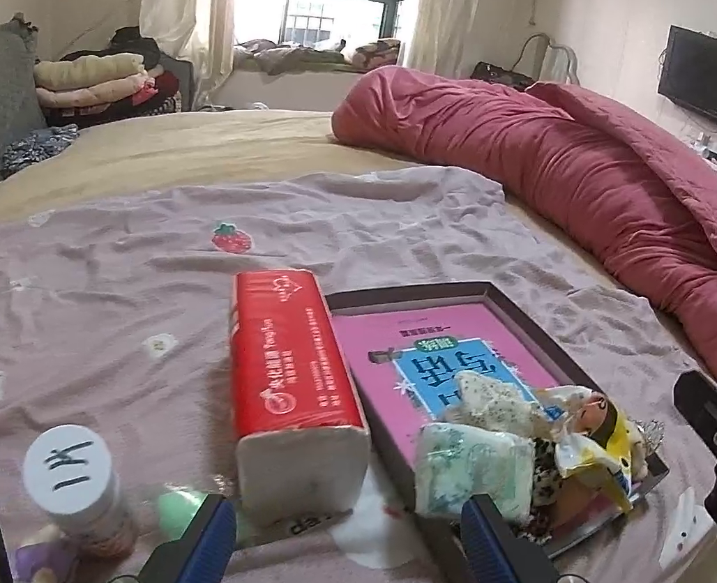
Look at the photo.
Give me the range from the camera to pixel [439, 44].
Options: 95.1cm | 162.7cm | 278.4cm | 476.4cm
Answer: 278.4cm
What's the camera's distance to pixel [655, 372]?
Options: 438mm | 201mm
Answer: 438mm
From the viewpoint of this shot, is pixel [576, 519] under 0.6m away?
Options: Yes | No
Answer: Yes
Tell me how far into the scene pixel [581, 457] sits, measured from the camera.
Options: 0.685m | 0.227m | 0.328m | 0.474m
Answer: 0.227m
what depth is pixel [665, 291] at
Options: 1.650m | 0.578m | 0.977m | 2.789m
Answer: 0.578m
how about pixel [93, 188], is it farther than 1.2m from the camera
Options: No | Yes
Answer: No
